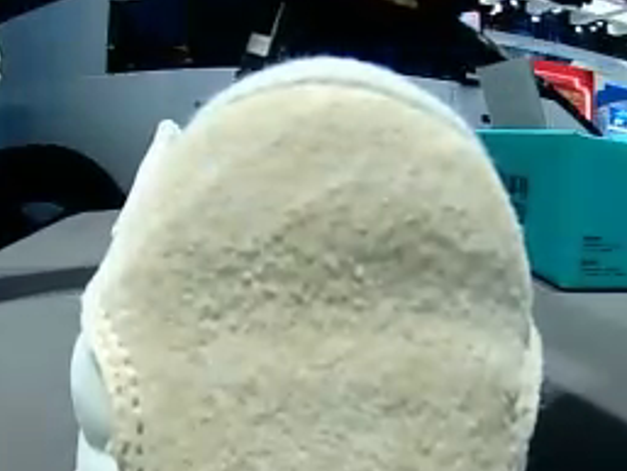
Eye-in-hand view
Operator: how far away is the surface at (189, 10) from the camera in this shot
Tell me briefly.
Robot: Maybe 2.51 m.
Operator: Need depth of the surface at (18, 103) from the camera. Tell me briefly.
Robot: 2.37 m or so.
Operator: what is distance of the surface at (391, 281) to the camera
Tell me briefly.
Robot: It's 0.06 m away.
